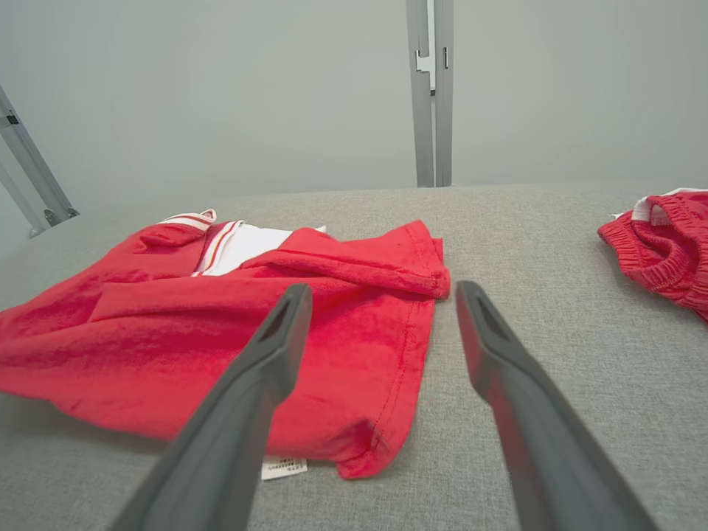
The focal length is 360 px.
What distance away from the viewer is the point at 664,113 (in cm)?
61.6

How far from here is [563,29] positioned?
1.913 ft

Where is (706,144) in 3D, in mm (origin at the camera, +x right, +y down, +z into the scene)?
(660, -226, 627)

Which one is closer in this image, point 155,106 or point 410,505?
point 410,505

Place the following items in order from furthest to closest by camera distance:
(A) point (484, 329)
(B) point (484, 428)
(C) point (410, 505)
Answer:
(B) point (484, 428)
(C) point (410, 505)
(A) point (484, 329)

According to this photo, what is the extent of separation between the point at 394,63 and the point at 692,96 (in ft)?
1.746

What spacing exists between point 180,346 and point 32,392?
85 millimetres

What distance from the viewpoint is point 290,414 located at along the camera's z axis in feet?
0.692

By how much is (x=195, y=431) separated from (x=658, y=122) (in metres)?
0.864

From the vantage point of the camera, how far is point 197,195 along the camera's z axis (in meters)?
0.933

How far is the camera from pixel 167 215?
51.6cm

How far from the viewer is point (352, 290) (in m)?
0.279

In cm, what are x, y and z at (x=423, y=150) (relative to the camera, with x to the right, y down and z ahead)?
(14.6, -23.9, 75.4)

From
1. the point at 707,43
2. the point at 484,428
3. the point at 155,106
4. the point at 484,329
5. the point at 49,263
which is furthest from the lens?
the point at 155,106

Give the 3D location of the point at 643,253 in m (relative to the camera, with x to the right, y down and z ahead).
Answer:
(0.222, -0.009, 0.266)

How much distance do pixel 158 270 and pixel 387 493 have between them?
0.257 m

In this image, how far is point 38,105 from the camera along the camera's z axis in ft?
2.858

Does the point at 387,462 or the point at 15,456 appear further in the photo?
the point at 15,456

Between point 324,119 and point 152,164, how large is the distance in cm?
46.3

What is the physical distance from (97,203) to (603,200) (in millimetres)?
1172

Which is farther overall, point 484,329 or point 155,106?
point 155,106

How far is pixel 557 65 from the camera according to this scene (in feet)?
2.017

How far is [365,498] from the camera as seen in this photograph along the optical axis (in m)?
0.190
